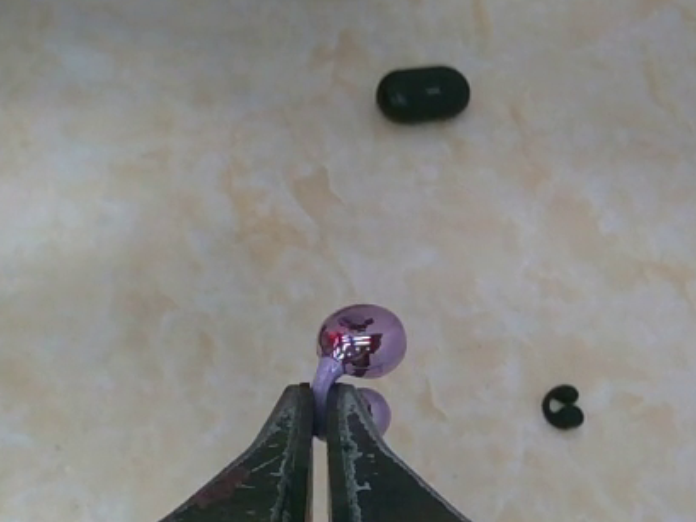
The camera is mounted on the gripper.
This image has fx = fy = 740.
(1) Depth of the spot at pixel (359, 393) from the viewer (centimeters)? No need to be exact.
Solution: approx. 14 cm
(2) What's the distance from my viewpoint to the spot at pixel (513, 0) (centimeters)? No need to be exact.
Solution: approx. 59 cm
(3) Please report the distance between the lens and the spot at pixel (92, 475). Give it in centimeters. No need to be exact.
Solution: approx. 36 cm
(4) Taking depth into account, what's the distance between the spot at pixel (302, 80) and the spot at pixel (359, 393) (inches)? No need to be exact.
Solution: approx. 16 in
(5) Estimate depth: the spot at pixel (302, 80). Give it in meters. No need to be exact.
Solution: approx. 0.51 m
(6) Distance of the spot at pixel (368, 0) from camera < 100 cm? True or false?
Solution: true
